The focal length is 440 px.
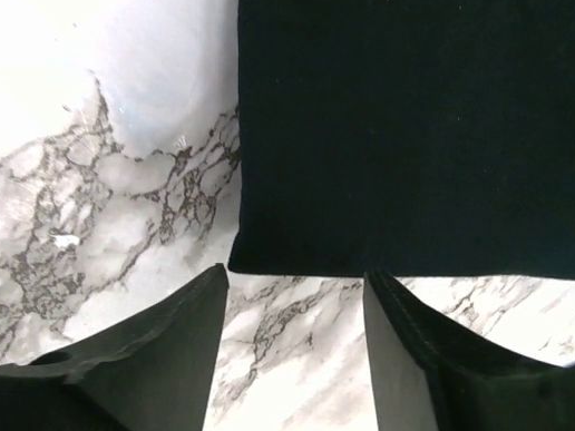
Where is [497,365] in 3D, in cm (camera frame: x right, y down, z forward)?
(3.3, 2.3, 6.5)

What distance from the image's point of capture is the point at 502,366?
0.064 m

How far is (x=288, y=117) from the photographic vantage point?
0.151 m

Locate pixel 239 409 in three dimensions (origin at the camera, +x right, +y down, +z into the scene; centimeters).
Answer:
(-2.4, 9.6, 21.6)

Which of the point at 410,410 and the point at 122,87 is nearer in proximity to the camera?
the point at 410,410

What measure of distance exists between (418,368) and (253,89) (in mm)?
108

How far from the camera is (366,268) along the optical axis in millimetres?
183

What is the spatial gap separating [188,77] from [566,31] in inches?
5.70

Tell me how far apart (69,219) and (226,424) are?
129 mm

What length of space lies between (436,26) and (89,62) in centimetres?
11.6

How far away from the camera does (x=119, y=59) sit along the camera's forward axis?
0.141m

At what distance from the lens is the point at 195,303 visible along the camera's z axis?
0.107 metres

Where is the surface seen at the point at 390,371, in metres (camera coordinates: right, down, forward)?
(0.023, 0.034, 0.094)

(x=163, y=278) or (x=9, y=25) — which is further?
(x=163, y=278)

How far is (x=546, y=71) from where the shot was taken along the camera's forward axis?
0.168 meters

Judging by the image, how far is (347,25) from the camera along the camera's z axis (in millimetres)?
145

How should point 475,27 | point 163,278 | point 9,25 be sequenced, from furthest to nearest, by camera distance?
point 163,278 → point 475,27 → point 9,25

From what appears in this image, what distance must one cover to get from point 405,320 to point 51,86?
0.126 meters

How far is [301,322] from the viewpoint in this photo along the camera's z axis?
201 mm

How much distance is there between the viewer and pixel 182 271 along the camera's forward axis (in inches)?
6.96

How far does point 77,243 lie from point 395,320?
0.401 feet

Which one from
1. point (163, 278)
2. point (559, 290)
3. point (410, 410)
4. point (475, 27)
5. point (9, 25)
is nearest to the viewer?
point (410, 410)

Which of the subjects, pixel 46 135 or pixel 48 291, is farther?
pixel 48 291
